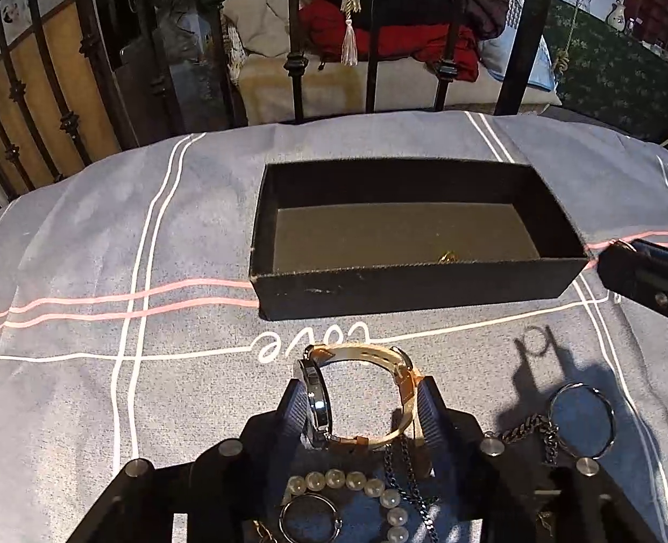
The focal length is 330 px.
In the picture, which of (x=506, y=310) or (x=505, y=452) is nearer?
(x=505, y=452)

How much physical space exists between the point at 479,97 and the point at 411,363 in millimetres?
987

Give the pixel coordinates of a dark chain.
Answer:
(434, 529)

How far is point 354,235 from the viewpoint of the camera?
0.738 ft

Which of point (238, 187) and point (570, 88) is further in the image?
point (570, 88)

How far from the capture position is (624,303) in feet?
0.59

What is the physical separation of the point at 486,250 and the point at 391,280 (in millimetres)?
97

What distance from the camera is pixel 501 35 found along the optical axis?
0.85 meters

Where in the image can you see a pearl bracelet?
[343,529]

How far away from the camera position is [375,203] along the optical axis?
0.24m

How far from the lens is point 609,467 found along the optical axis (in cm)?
11.6

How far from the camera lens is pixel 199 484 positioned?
61 millimetres

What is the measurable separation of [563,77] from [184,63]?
212.9 cm

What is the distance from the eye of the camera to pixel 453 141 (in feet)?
0.95

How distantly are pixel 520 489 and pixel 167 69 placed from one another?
611mm

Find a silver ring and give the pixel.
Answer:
(311, 521)

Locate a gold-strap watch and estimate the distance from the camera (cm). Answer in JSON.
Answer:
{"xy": [359, 400], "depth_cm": 16.0}

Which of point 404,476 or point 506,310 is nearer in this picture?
point 404,476

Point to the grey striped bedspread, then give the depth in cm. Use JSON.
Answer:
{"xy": [96, 367], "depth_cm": 16.1}

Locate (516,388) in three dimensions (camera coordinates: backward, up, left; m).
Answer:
(-0.158, -0.065, -0.102)

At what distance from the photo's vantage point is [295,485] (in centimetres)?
13.1

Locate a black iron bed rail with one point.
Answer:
[370, 23]

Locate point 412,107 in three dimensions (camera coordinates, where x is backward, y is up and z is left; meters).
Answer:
(-0.898, 0.502, -0.226)
